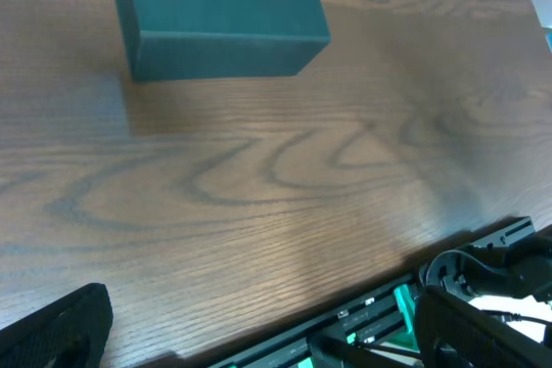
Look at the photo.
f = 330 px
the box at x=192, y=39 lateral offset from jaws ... Left by 5.9 centimetres
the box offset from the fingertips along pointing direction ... 24.5 centimetres
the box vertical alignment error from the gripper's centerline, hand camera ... Up by 5.9 centimetres
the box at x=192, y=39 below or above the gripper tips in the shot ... Above
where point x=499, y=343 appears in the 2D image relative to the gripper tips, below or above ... Below
